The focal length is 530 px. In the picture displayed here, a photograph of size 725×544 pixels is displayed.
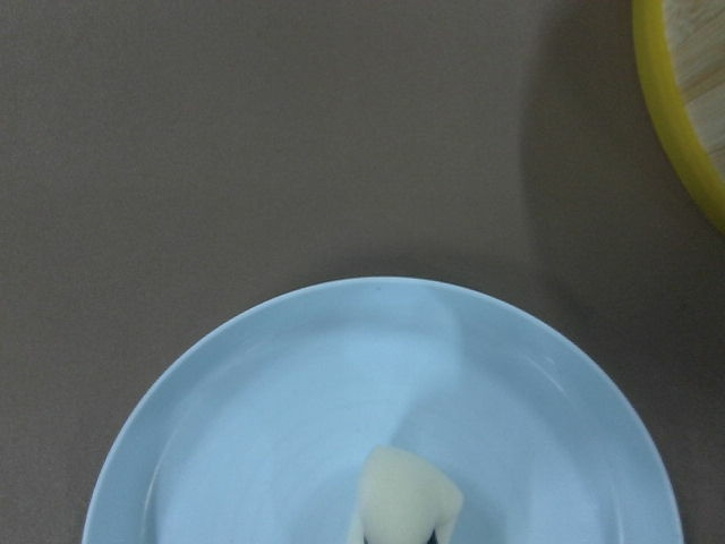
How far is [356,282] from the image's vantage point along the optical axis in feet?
0.540

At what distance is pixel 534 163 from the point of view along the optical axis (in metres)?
0.188

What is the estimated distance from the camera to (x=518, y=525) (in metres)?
0.175

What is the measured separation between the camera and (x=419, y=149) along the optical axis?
0.188 metres

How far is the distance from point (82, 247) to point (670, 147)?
0.209m

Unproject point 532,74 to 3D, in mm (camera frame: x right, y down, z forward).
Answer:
(61, -72, 189)

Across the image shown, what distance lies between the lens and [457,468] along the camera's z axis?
17.8cm

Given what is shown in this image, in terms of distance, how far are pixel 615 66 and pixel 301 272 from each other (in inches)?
5.32

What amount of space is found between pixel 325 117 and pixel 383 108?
2.1cm

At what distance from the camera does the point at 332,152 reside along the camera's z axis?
0.619 feet

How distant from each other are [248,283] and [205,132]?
0.057 m

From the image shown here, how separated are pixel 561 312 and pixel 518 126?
0.068 m

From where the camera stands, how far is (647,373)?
0.184 metres

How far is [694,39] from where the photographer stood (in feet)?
0.535

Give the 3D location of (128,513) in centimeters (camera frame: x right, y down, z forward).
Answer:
(-7.6, 7.8, 17.0)

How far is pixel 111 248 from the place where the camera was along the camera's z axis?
0.188 meters

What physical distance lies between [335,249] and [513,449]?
91 millimetres

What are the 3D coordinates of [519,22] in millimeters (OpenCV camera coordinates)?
(57, -91, 190)
